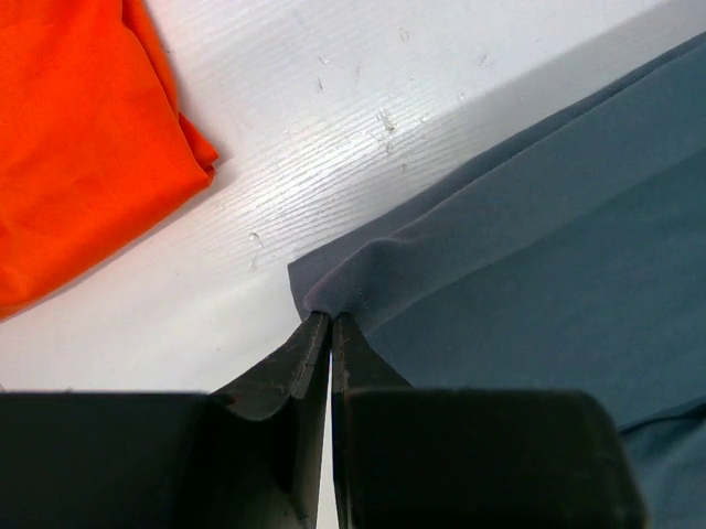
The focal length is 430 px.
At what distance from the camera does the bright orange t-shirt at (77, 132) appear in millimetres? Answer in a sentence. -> The camera is separated from the bright orange t-shirt at (77, 132) by 218 mm.
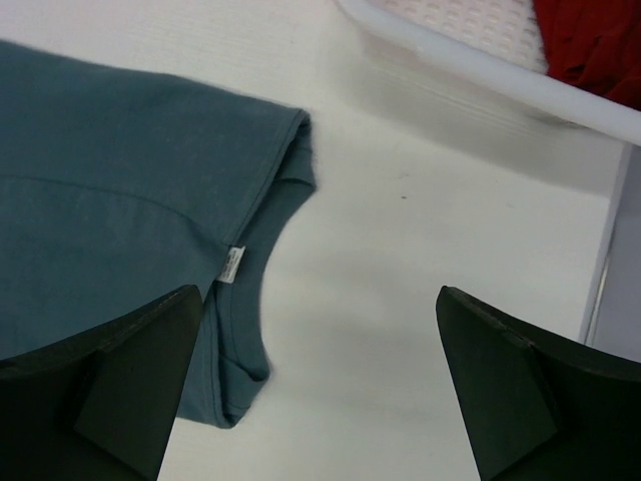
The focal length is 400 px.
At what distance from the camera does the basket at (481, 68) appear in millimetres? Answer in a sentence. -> The camera is separated from the basket at (481, 68) by 205 mm.
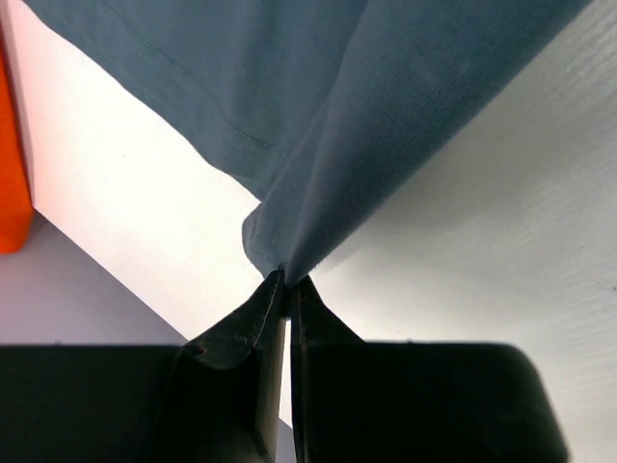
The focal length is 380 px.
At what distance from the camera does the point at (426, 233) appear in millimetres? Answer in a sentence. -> The camera is separated from the point at (426, 233) by 150 mm.
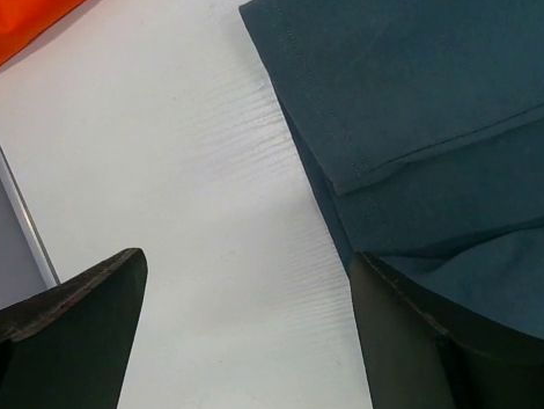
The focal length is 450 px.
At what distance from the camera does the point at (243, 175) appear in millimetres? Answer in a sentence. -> The camera is separated from the point at (243, 175) by 279 mm.
